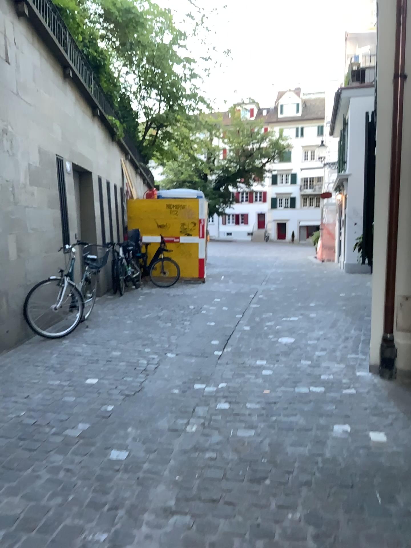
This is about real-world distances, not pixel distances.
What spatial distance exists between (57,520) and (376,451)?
1735mm

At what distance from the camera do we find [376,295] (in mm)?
3805

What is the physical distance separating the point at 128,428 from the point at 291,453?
3.42ft

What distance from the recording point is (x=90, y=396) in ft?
11.3

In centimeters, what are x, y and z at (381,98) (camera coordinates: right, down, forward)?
(147, -141, 380)

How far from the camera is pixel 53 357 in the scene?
4.44 metres

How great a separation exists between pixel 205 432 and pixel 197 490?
0.67 meters

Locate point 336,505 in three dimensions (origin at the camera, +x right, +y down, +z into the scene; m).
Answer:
(0.61, 1.10, 2.11)

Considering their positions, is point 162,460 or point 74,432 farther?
point 74,432

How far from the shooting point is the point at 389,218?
12.0 feet

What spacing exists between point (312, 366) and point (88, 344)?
2.40 meters

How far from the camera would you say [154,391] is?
3633 mm

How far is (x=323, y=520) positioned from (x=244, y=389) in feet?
5.61

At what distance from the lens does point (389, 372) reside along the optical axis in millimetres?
3818

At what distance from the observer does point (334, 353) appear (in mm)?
4621

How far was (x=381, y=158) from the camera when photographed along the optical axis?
12.4ft

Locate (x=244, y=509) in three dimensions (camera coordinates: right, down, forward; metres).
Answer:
(0.18, 1.11, 2.09)

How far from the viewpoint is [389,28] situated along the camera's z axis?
147 inches

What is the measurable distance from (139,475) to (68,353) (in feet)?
8.13
